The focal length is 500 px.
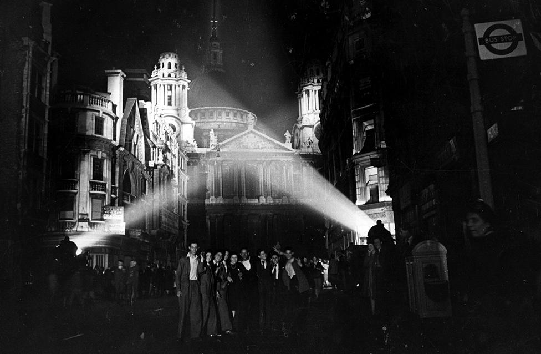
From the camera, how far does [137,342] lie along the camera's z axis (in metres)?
9.55

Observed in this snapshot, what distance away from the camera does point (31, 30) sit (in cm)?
2655

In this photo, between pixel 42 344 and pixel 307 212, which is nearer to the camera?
pixel 42 344

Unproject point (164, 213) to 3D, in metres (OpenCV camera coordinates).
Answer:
(-9.52, 3.32, 45.44)

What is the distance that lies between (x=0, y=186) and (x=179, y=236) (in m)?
33.6

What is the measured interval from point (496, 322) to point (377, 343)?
258 centimetres

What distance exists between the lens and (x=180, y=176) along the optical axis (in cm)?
6188

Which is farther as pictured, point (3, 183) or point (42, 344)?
point (3, 183)

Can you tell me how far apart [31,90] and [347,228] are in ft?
79.9

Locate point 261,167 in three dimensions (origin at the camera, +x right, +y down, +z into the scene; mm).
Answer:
(-1314, -1393, 72375)

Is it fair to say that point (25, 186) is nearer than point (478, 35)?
No

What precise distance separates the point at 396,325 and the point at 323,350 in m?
2.56

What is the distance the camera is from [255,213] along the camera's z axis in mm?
71312

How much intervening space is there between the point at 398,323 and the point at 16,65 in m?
22.9

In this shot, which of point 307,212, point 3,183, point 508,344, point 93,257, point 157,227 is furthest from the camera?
point 307,212

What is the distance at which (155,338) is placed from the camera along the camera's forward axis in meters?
10.2

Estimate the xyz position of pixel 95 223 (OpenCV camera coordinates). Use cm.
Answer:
(-1063, 281, 3062)

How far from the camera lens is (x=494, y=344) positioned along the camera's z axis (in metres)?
6.46

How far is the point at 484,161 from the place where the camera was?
8727 mm

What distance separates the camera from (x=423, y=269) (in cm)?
1051

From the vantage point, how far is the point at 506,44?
957 cm

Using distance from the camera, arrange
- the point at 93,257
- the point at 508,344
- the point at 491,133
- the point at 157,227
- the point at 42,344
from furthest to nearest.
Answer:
the point at 157,227
the point at 93,257
the point at 491,133
the point at 42,344
the point at 508,344

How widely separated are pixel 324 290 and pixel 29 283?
1511 centimetres
